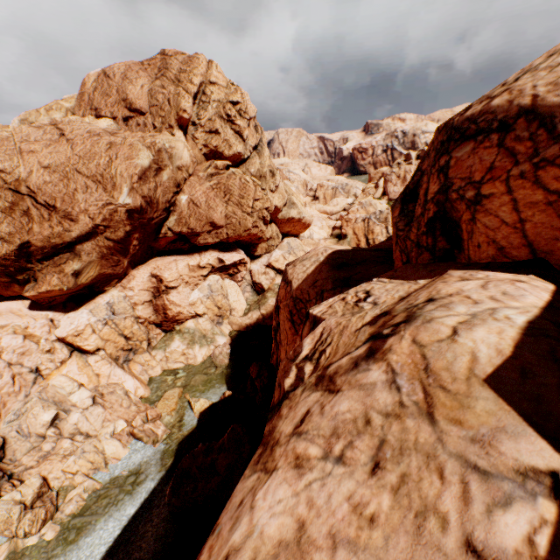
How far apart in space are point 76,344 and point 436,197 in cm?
3175

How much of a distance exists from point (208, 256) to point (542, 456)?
35.7 metres

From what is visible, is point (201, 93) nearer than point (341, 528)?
No

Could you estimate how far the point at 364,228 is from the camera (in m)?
47.4

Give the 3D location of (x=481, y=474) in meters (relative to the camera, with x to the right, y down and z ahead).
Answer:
(2.55, 2.46, 3.54)

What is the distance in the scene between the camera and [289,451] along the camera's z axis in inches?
206

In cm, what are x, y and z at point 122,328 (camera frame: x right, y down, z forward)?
(-1668, 516, 2973)

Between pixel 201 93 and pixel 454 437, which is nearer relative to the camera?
pixel 454 437

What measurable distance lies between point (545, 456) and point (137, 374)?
112 feet

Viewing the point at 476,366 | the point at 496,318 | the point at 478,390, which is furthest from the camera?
the point at 496,318

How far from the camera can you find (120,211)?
25.6 metres

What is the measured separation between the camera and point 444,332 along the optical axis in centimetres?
548

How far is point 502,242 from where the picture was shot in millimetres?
8328

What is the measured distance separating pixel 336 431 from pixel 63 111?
45774 mm

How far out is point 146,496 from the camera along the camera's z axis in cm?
1828

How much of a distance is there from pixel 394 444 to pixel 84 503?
2376 centimetres

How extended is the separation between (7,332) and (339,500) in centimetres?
3130

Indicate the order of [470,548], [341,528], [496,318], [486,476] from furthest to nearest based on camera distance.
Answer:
[496,318], [341,528], [486,476], [470,548]

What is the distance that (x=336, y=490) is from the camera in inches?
167

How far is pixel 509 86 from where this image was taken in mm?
8906

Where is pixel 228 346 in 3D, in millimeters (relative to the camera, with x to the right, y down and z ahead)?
(-6096, 7971, 33344)

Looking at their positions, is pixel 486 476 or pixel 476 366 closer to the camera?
pixel 486 476

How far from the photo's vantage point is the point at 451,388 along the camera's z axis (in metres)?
4.58
